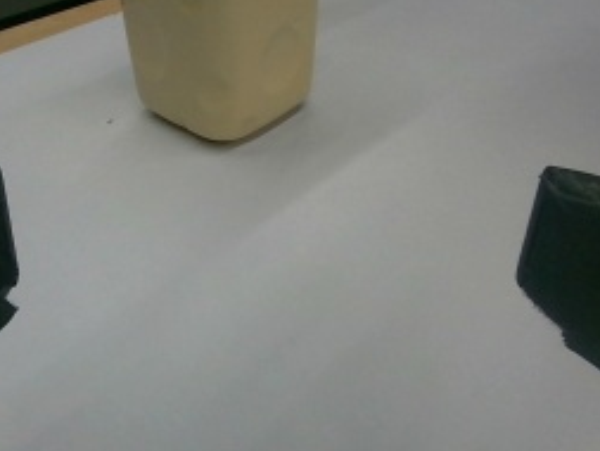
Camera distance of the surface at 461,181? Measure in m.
The depth is 0.26 meters.

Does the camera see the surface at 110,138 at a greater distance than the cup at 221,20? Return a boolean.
true

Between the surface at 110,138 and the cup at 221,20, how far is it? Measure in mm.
Just about 100 millimeters.

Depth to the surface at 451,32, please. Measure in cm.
40 centimeters.

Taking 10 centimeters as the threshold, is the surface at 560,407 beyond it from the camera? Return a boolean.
true

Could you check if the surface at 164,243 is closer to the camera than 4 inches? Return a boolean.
false

